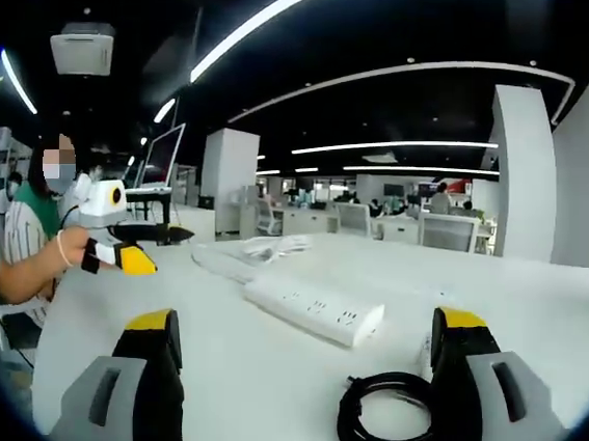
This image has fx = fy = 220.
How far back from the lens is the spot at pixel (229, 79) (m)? approximately 2.890 metres
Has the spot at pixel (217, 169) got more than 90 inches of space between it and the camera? yes
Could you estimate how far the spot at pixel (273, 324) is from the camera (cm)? approximately 28.2 centimetres
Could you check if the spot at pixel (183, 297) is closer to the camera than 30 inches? yes
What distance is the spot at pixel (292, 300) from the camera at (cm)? approximately 30.4 centimetres
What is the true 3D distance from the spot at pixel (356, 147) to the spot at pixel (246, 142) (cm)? approximately 255.7 centimetres
